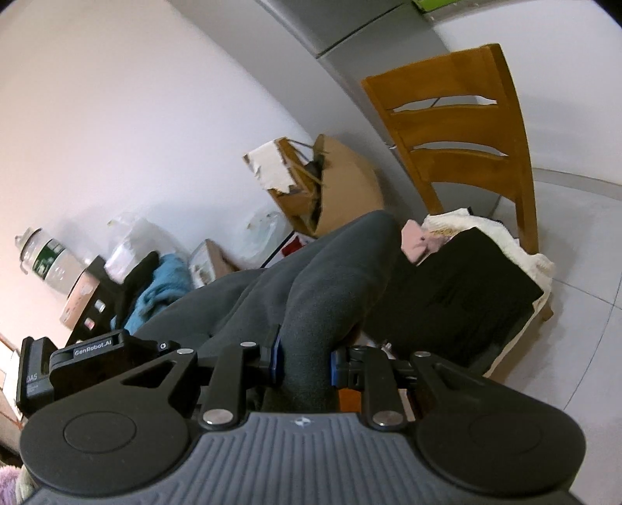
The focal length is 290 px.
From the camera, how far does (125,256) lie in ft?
2.61

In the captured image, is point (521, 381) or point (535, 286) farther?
point (521, 381)

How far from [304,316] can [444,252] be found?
56.3 cm

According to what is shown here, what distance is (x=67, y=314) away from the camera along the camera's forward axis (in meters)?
0.86

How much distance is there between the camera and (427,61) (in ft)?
1.47

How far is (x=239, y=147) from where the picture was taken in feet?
3.94

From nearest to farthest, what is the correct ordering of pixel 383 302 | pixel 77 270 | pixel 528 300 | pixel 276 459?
1. pixel 276 459
2. pixel 528 300
3. pixel 383 302
4. pixel 77 270

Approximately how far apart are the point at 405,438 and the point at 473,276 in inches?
22.03

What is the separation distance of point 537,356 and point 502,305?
52.8cm

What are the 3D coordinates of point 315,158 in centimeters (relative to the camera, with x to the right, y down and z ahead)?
(3.2, -33.6, 87.7)

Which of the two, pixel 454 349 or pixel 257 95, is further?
pixel 257 95

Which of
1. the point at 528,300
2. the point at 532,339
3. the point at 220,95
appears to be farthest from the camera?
the point at 220,95

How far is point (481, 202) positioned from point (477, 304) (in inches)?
32.61

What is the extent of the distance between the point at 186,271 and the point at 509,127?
79.7cm

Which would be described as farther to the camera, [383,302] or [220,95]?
[220,95]

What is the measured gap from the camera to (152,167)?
1.07 m

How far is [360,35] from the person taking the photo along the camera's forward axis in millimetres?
714

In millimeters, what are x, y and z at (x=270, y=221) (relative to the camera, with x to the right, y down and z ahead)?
(-150, -185, 1239)

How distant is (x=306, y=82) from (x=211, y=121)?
1.551 feet

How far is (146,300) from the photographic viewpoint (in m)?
0.55

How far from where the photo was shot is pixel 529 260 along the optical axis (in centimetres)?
49.7

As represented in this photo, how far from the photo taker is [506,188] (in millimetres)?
486

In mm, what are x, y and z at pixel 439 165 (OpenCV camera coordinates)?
(346, -255, 658)
